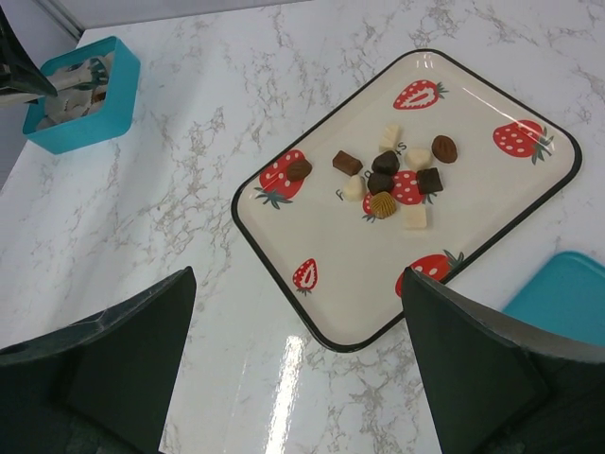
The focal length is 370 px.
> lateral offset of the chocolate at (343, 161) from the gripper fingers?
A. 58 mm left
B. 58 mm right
B
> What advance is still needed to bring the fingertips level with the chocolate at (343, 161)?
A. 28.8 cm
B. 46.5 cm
A
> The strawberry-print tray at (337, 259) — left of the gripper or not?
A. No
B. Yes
A
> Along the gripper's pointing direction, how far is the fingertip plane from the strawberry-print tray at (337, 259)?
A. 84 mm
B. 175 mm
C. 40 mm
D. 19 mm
B
